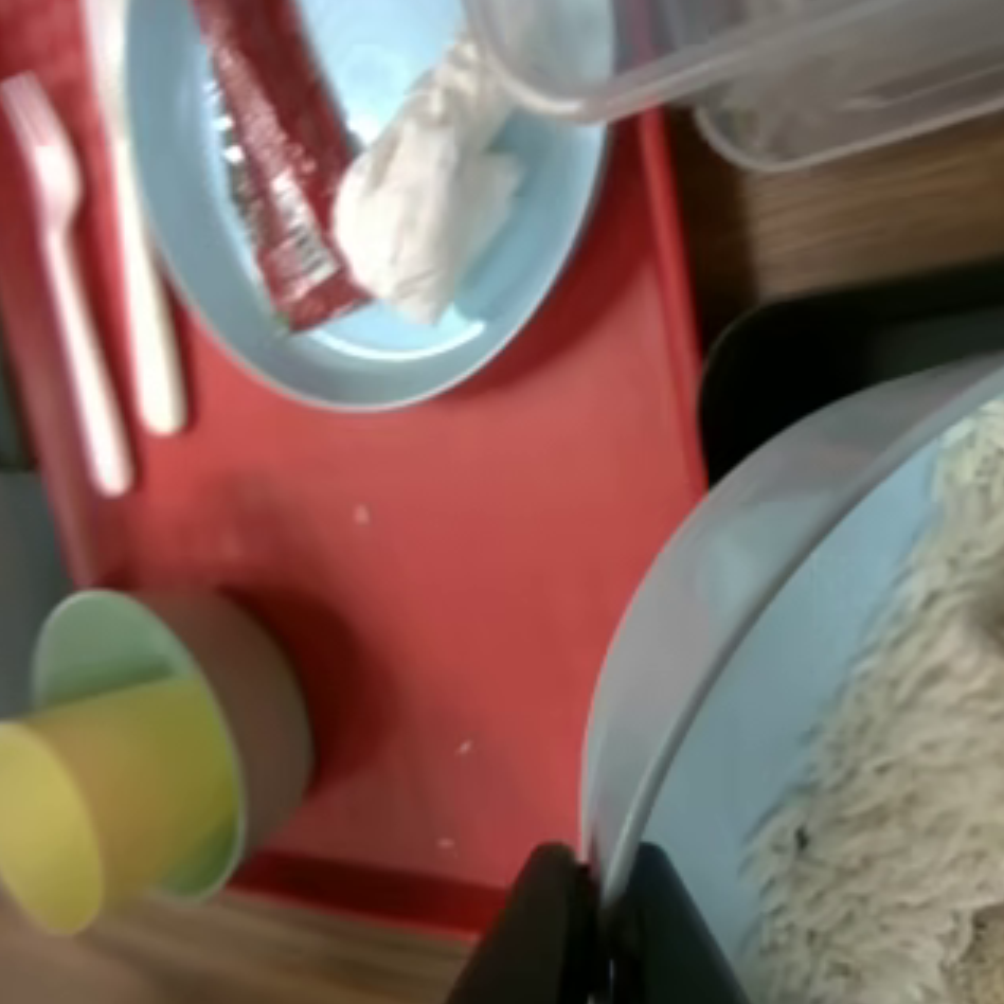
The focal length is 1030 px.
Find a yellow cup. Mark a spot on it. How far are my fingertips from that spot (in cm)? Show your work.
Where the fingertips would meet: at (595, 890), depth ≈ 9.5 cm
Yellow cup: at (103, 780), depth ≈ 32.7 cm
Forward = object depth - fingertip depth = 32.7 - 9.5 = 23.2 cm
Right of the fingertips ≈ -15.7 cm
Down from the fingertips ≈ 5.1 cm
Total distance = √(forward² + right² + down²) = √(23.2² + (-15.7)² + 5.1²) = 28.5 cm
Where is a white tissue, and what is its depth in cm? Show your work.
Position in the image: (427, 192)
Edge pixels: (375, 136), (502, 221)
Size in pixels = √((502 - 375)² + (221 - 136)²) = 153 px
True size ≈ 4.0 cm
Distance from the camera = focal length · true size / size in pixels = 1030 · 4.0 / 153 = 26.9 cm
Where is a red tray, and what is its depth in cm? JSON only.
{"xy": [433, 535], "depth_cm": 33.4}
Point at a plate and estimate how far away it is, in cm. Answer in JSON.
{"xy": [376, 360], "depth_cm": 32.2}
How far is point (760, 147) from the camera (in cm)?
24.9
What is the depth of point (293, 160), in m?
0.31
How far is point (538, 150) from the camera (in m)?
0.27
